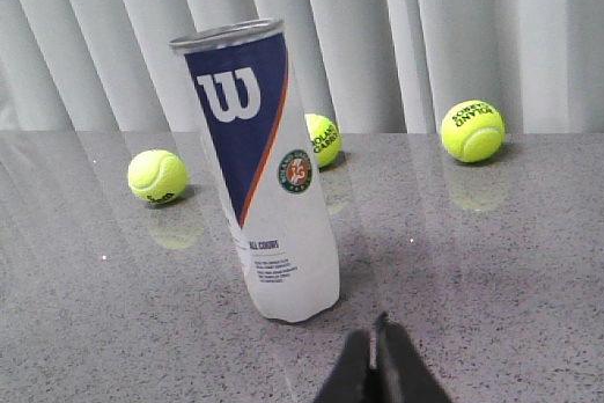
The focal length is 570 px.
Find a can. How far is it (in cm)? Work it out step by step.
Location: (252, 127)
Opposite edges: (217, 186), (313, 156)
Size in the image = √((313 - 217)² + (186 - 156)²) = 101 px
Real size ≈ 6.5 cm
Depth = focal length × real size / size in the image = 570 × 6.5 / 101 = 36.7 cm
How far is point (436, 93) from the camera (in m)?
0.720
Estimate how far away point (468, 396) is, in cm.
33.2
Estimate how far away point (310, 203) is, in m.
0.386
